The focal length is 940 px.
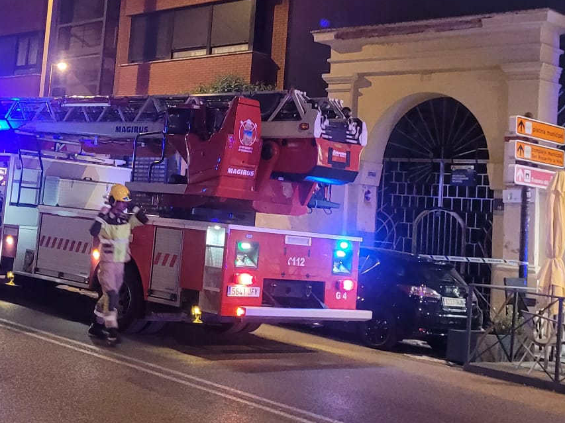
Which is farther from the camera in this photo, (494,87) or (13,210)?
(494,87)

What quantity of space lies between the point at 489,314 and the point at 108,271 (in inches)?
277

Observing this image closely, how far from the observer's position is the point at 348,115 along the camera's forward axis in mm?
14087

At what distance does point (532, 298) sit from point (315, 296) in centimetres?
429

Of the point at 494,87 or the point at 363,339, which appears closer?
the point at 363,339

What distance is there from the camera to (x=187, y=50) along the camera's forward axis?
26.3m

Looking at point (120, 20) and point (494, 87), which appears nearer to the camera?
point (494, 87)

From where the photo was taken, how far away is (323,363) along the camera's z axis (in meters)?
12.7

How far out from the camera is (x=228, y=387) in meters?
9.84

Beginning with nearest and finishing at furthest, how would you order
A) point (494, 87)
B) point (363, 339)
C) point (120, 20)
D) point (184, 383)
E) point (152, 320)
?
point (184, 383) < point (152, 320) < point (363, 339) < point (494, 87) < point (120, 20)

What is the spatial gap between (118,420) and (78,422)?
1.24 ft

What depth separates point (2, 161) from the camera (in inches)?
615

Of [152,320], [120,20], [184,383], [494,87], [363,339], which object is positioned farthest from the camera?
[120,20]

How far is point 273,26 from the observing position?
79.9 ft

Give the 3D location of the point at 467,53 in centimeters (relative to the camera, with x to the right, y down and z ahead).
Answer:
(376, -327, 1994)

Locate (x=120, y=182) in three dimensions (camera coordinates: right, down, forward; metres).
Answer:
(-2.65, -0.46, 15.30)

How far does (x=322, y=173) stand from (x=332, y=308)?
1.97m

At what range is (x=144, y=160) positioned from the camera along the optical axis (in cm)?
1475

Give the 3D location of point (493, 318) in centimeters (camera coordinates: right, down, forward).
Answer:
(325, 162, 1585)

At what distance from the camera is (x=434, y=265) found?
15.8 m

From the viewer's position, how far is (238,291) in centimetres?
1245

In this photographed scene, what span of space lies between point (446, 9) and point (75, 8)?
11.8 m

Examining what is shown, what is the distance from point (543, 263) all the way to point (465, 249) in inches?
135
